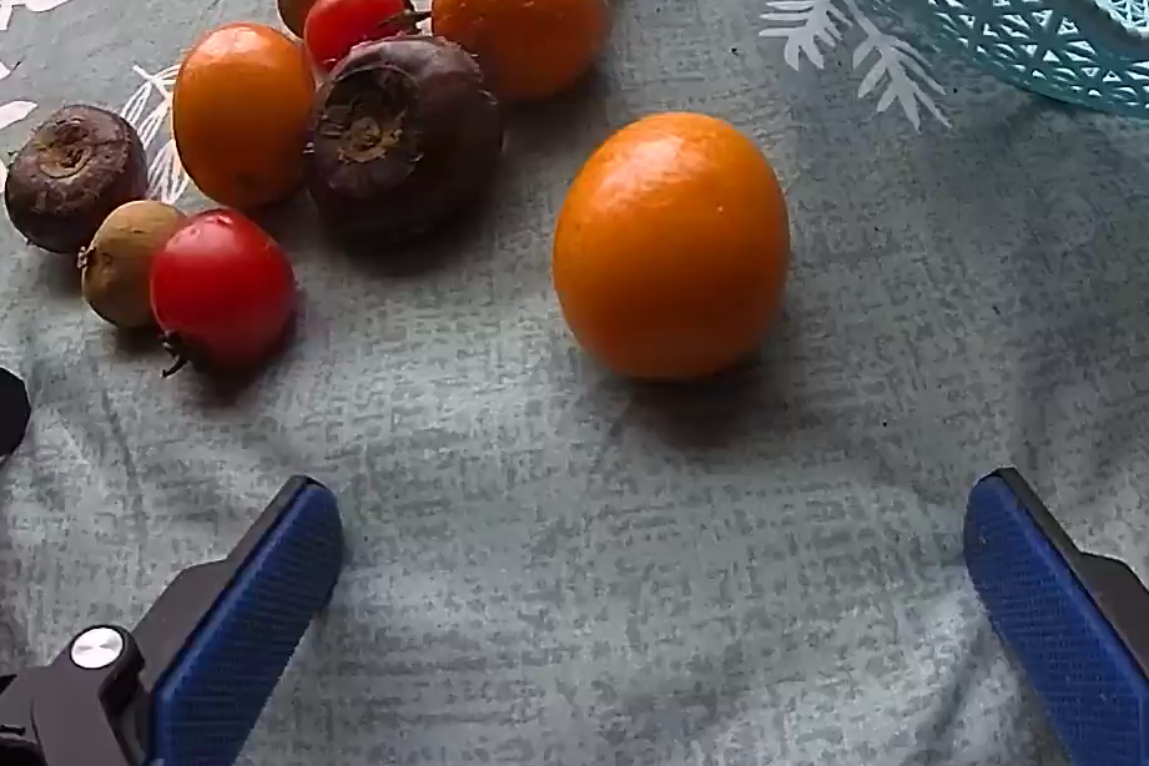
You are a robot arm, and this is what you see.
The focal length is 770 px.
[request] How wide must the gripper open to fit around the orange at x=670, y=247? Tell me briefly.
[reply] 0.035 meters or so.
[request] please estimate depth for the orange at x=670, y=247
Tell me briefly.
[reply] I'd estimate 0.108 meters.
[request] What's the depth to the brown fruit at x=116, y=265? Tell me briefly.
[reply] Maybe 0.128 meters.
